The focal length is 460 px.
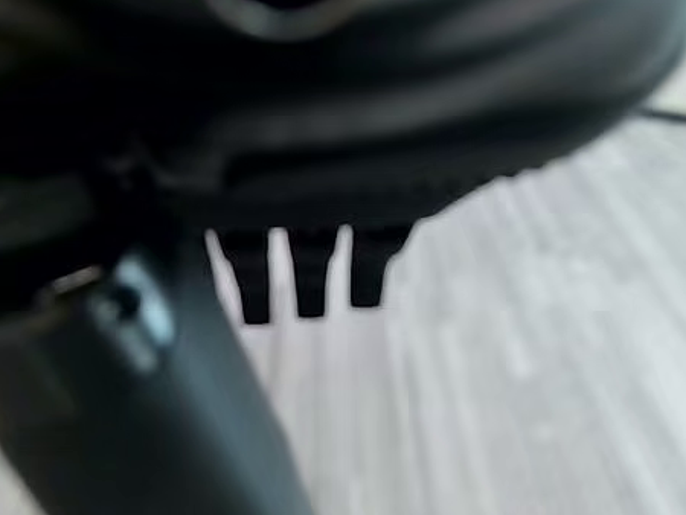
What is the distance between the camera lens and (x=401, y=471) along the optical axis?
574mm

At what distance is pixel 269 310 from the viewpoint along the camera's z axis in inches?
5.31

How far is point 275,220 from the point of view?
0.071 metres

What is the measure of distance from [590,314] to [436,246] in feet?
0.959

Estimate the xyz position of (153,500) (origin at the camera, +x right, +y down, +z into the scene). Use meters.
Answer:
(-0.034, 0.044, 0.077)

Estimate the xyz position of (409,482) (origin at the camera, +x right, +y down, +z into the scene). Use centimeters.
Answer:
(8.4, 28.4, 56.5)

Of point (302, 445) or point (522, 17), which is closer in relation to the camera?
point (522, 17)

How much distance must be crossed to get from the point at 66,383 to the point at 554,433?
73.1cm

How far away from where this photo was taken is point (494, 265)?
0.881 meters

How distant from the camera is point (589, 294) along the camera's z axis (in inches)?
34.46

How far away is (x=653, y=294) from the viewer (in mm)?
900

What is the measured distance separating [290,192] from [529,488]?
2.160 feet

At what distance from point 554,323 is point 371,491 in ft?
1.504

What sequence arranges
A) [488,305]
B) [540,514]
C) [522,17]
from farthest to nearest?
1. [488,305]
2. [540,514]
3. [522,17]

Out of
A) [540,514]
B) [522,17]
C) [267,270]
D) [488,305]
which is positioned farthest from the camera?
[488,305]

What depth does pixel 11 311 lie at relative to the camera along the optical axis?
2.49 inches

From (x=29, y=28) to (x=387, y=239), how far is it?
0.076 metres

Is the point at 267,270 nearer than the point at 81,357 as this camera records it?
No

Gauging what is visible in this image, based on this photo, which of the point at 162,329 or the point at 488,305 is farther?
the point at 488,305

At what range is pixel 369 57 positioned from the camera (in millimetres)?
55

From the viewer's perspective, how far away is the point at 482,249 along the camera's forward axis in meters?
0.904

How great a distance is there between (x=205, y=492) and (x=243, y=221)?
0.165ft

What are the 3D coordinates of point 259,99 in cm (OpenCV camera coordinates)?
(-1.0, -1.9, 5.6)
